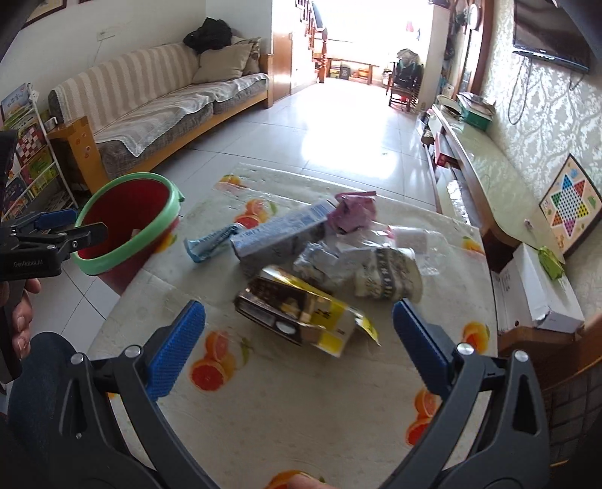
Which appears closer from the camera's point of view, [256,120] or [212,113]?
[212,113]

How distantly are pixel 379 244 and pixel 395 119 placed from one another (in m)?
2.448

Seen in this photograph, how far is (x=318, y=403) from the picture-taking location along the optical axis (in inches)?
7.43

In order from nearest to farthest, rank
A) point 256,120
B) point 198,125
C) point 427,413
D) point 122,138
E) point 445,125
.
point 427,413
point 122,138
point 445,125
point 198,125
point 256,120

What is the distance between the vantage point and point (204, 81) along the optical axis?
155.3 centimetres

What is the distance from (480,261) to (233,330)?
1.339ft

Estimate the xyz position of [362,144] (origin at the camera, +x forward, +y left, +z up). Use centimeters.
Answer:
(160.0, -47.0, 68.8)

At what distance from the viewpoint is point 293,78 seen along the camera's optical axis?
2.427 metres

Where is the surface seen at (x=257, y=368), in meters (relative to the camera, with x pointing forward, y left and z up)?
(0.212, 0.044, -0.139)

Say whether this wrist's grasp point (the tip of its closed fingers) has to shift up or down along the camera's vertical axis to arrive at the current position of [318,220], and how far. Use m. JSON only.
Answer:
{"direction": "up", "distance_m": 0.056}

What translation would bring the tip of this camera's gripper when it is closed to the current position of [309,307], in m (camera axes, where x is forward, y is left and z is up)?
(0.093, -0.009, -0.035)

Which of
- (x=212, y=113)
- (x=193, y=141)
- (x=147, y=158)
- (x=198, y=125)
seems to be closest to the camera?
(x=147, y=158)

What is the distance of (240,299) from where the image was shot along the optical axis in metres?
0.207

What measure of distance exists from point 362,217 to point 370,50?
4738 millimetres

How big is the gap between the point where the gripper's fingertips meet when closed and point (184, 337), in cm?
6.8

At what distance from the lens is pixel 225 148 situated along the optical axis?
1445 millimetres

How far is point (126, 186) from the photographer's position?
1.292 ft

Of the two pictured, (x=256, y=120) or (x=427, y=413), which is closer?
(x=427, y=413)

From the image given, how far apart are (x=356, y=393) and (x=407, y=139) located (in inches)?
82.38

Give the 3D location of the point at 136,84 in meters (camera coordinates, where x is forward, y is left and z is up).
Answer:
(1.076, 1.170, 1.084)

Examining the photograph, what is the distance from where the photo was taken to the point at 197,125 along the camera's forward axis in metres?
1.218

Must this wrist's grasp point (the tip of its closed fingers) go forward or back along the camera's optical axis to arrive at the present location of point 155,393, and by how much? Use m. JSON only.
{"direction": "back", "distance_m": 0.075}

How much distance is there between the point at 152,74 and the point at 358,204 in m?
1.894

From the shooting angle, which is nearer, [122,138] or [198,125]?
[122,138]

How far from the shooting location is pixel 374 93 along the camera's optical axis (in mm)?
3069

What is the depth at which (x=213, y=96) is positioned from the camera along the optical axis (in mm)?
1254

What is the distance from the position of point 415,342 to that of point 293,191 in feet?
1.189
